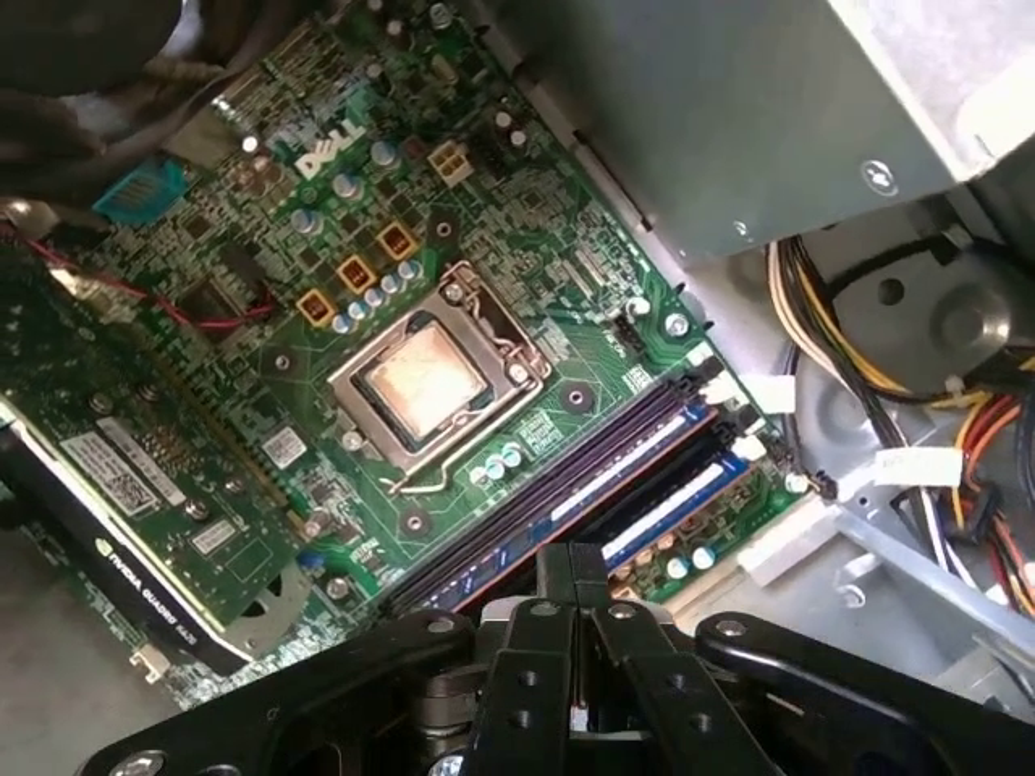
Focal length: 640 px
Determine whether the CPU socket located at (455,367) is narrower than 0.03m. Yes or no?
no
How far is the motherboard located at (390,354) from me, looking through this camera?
roughly 22.3cm
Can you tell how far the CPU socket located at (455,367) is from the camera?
roughly 22.3cm
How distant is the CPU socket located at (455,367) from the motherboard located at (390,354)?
roughly 2.3cm
